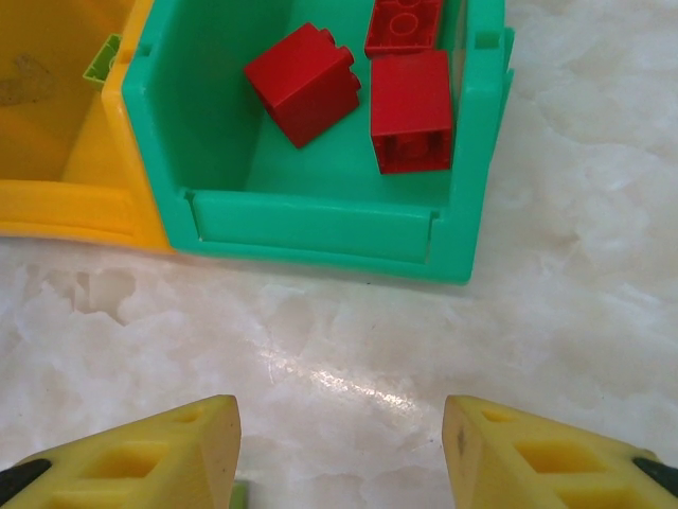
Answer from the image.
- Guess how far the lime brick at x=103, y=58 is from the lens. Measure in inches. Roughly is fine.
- 9in, roughly.
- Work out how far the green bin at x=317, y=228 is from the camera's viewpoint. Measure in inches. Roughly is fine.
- Close to 6in.
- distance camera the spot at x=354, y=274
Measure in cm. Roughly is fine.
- Approximately 19cm.
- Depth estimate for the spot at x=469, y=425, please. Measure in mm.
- 76mm.
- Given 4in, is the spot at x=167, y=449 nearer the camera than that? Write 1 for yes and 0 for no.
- 1
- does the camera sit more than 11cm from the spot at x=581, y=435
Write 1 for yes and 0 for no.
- 0
